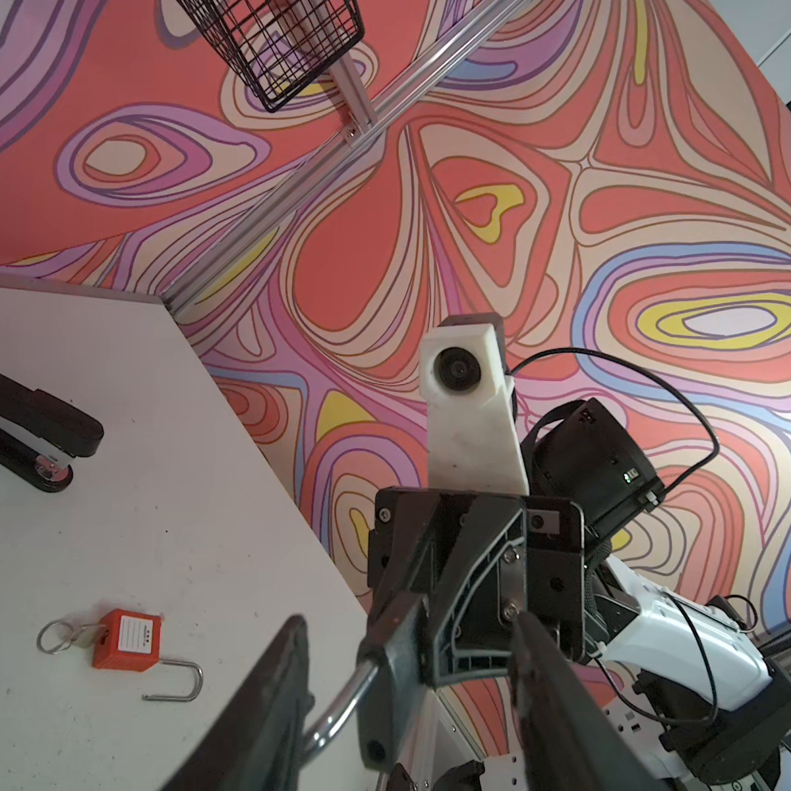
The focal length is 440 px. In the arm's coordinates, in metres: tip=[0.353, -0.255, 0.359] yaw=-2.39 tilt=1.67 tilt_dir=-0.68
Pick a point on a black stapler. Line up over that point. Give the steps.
Black stapler: at (34, 432)
Spot straight below the gripper: left of the picture
Offset right in the picture ≈ -0.139 m, ignoring height (the point only appears right of the landing spot because of the viewpoint)
Offset up in the picture ≈ 0.290 m
Picture right, in the arm's axes = (cos(yaw), sin(yaw)) = (cos(-2.39), sin(-2.39)) = (-0.731, -0.683)
Picture up, in the arm's axes = (-sin(yaw), cos(yaw)) = (0.683, -0.731)
Move = offset right * picture right + offset up * picture up = -0.139 * (-0.731, -0.683) + 0.290 * (0.683, -0.731) = (0.300, -0.117) m
New position = tip + move = (0.353, -0.255) + (0.300, -0.117) = (0.653, -0.372) m
Length of the move = sqrt(0.300^2 + (-0.117)^2) = 0.322 m
Lined up before the move (within 0.02 m)? 0.322 >= 0.02, so no
